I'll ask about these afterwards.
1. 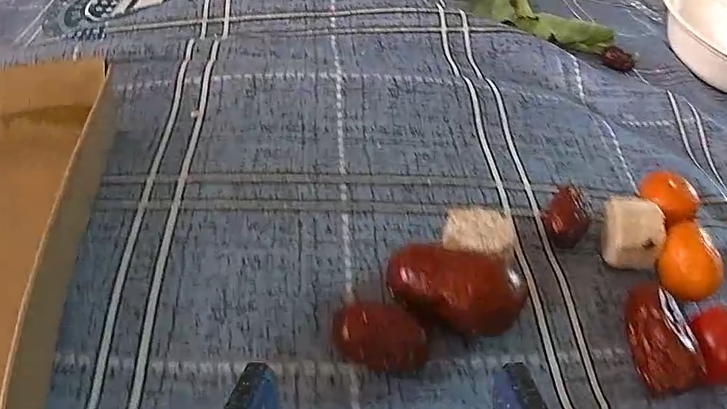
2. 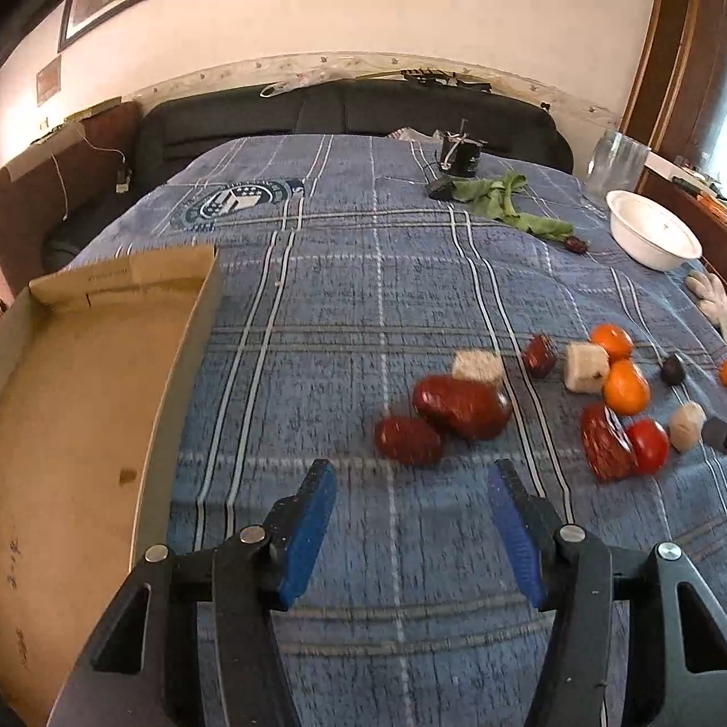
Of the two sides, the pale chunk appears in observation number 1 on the right.
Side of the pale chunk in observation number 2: right.
